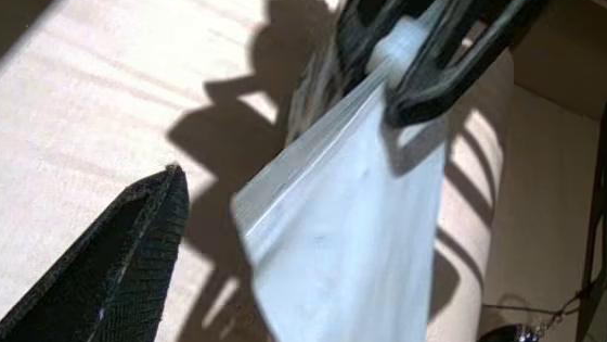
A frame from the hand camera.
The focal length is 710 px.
Compute the depth of the bag at 343,275 in camera coordinates.
118 mm.
Depth estimate for pixel 275,88, please.
303 mm.
Which of these two is further from the camera: pixel 442,62, pixel 465,278?
Pixel 465,278.
Can you tell if pixel 266,21 is more than 580 mm away from the camera?
No.
How far away from the viewer does pixel 404,105 sit?
123 mm.
